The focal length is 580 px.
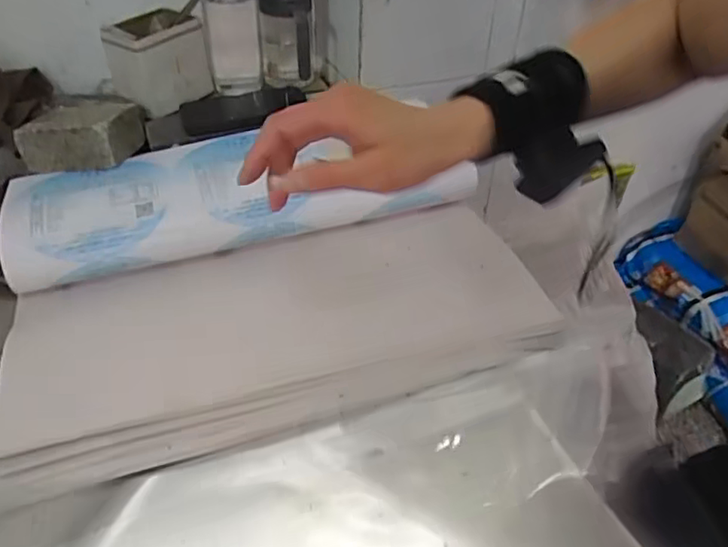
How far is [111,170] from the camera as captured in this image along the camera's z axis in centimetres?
62.0

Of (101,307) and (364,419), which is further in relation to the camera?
(101,307)

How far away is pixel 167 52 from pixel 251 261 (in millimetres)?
345

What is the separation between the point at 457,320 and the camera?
0.550 meters

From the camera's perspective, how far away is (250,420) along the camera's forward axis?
1.505ft

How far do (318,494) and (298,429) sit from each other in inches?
3.12

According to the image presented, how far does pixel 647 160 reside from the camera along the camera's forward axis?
53.70 inches

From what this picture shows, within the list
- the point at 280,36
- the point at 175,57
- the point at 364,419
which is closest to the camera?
the point at 364,419

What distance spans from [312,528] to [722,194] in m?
1.355

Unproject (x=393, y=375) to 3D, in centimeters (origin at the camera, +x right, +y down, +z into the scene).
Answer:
(2.5, 8.7, 49.9)

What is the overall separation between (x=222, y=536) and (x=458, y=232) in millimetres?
379

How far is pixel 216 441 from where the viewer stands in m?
0.447

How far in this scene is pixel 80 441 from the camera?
438mm

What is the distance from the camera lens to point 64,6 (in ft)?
2.395

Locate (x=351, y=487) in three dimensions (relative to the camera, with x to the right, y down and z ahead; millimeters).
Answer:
(-8, 144, 394)

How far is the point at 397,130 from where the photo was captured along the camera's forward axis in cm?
36.2

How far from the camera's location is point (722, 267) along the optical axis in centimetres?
141.4

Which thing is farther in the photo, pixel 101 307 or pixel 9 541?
pixel 101 307

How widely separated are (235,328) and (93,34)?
0.520m

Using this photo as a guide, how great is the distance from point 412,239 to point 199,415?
0.284 metres

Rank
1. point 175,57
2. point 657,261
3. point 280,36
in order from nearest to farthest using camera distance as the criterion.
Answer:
1. point 175,57
2. point 280,36
3. point 657,261

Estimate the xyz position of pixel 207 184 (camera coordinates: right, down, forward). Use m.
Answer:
(-0.161, -0.092, 0.590)
